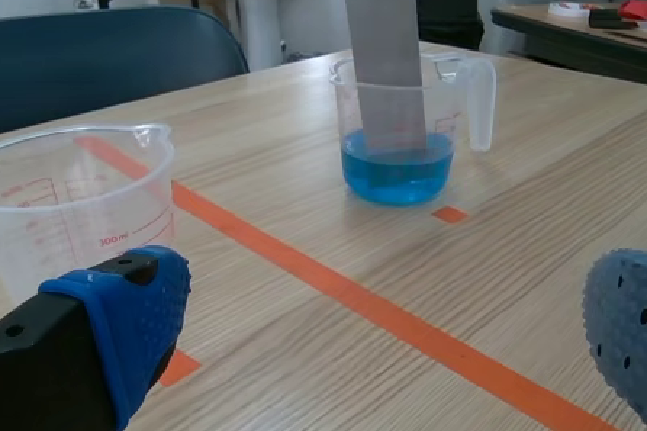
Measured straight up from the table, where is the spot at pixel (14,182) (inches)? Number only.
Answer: 2.7
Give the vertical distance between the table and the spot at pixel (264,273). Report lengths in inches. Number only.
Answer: 0.0
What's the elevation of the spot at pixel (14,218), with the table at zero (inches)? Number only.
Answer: 3.3
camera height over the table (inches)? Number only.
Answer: 7.2
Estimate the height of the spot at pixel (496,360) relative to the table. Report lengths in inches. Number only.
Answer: 0.0
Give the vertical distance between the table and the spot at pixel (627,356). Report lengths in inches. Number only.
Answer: 4.5
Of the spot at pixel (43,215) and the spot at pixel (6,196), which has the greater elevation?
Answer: spot at pixel (43,215)
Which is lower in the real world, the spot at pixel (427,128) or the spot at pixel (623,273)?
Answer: spot at pixel (427,128)
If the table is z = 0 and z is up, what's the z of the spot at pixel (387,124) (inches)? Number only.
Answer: 2.4
